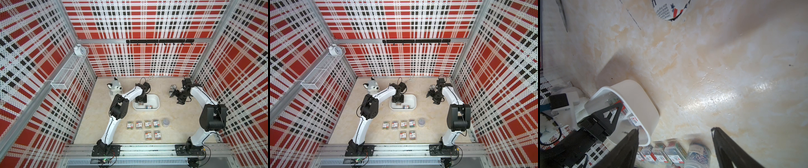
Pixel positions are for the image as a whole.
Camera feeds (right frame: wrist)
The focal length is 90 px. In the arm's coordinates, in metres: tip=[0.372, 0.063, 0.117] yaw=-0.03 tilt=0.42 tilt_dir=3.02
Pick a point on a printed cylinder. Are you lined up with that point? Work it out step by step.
Printed cylinder: at (670, 10)
Spot straight below the gripper: (697, 87)
Error right in the image ≈ -0.039 m
Error up in the image ≈ 0.115 m
Image right, in the arm's axes = (cos(yaw), sin(yaw)) = (cos(-0.03), sin(-0.03)) = (1.000, -0.030)
Image up, in the arm's axes = (-sin(yaw), cos(yaw)) = (0.030, 1.000)
Move = error right × image right + error up × image up = -0.039 × (1.000, -0.030) + 0.115 × (0.030, 1.000) = (-0.036, 0.116) m
New position = tip + move = (0.372, 0.063) + (-0.036, 0.116) = (0.336, 0.179) m
Length of the move = √((-0.036)² + 0.116²) = 0.121 m
Lined up (within 0.02 m)? 0.121 ≥ 0.02, so no
